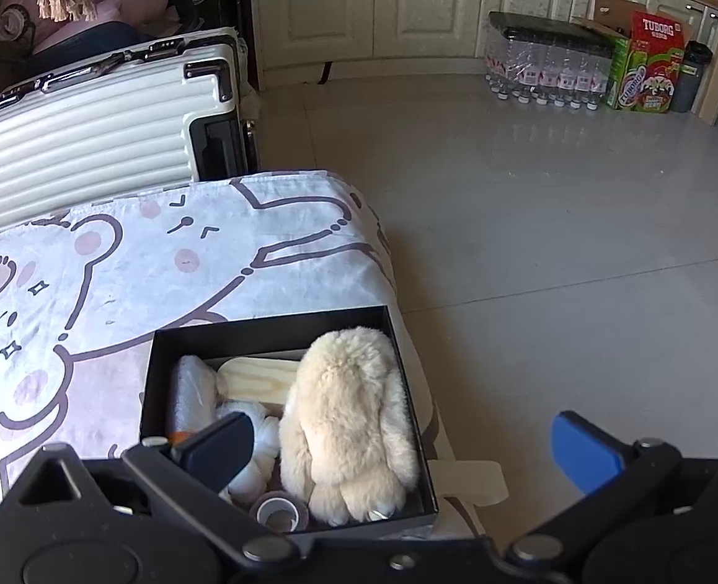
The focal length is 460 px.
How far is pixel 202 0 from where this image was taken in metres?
1.02

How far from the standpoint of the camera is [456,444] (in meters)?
0.54

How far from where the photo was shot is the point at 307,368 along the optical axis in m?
0.34

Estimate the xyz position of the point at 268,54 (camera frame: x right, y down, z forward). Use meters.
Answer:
(-0.295, -0.734, 1.292)

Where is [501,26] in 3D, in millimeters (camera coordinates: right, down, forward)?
(405, -799, 1173)

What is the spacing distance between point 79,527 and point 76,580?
1.2cm

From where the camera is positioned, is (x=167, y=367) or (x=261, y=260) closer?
(x=167, y=367)

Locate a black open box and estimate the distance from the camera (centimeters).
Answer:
[273,331], 38.1 centimeters

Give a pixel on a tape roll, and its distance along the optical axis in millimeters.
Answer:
(279, 514), 301 millimeters

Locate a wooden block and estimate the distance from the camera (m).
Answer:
[258,383], 0.374 m

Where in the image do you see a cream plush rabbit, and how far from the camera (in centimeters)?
(348,417), 30.3 centimeters

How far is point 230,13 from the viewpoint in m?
1.17

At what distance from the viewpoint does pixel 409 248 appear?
805mm

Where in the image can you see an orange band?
(180, 437)

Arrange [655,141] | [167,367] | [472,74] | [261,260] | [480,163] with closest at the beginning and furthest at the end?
1. [167,367]
2. [261,260]
3. [480,163]
4. [655,141]
5. [472,74]

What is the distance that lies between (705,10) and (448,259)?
1.75 metres

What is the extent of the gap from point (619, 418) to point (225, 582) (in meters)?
0.64

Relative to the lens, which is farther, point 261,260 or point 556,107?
point 556,107

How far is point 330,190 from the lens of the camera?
0.62 m

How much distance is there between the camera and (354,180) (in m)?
0.96

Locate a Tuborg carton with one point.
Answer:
(648,64)

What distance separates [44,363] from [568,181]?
1051 mm

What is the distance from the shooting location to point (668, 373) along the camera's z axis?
59.9 cm
